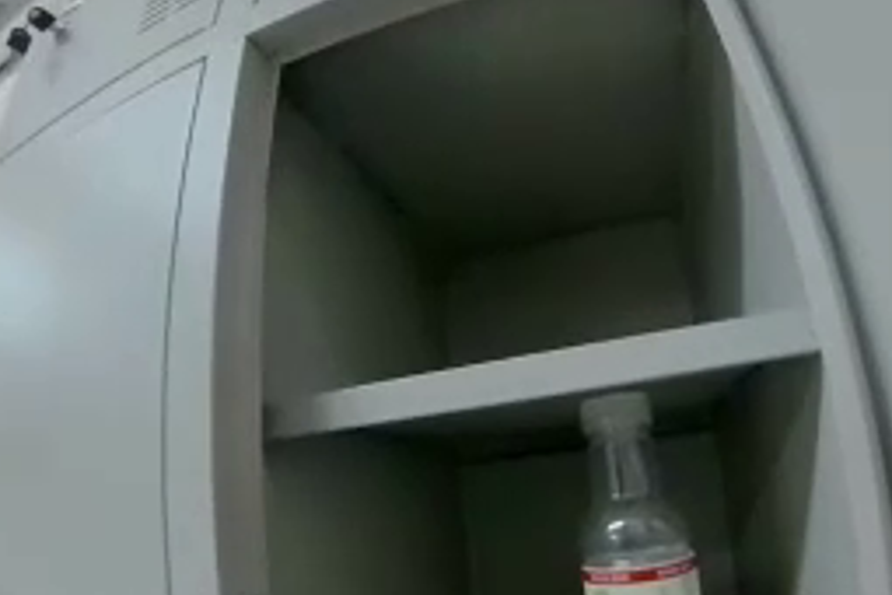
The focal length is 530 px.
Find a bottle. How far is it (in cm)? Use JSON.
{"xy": [641, 568], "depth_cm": 25.4}
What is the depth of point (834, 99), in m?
0.156
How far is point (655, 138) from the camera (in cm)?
42.8
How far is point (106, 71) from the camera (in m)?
0.304
